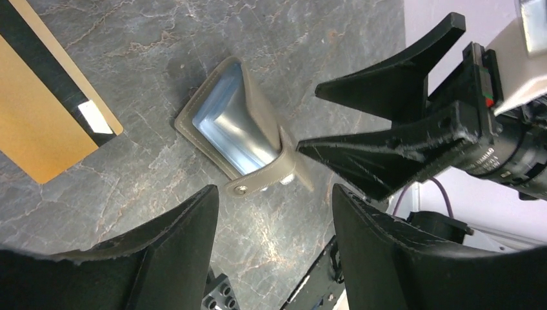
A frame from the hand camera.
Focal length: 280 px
the olive-taupe card holder at (288, 165) distance (gripper tips): 0.080 meters
